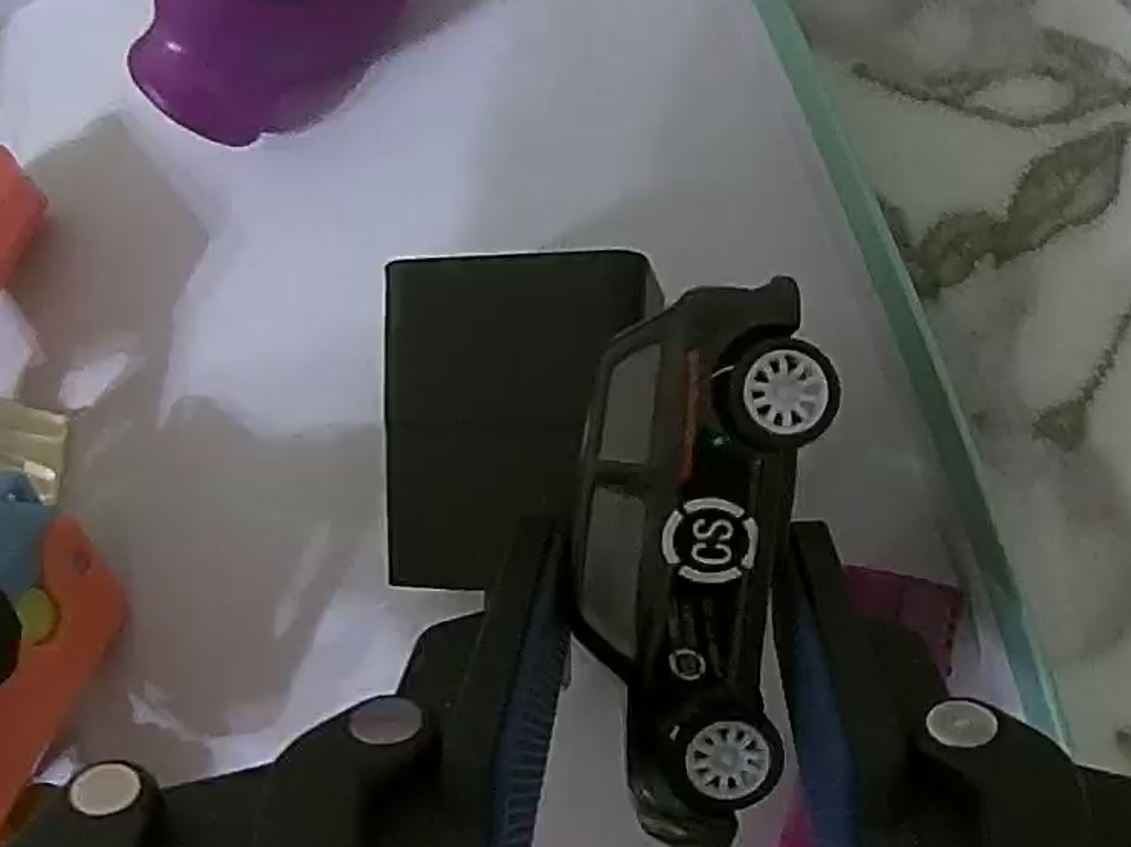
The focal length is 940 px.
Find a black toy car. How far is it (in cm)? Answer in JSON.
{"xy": [707, 397], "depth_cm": 10.7}
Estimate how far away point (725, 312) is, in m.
0.108
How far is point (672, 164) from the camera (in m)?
0.173
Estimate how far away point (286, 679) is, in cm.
15.3
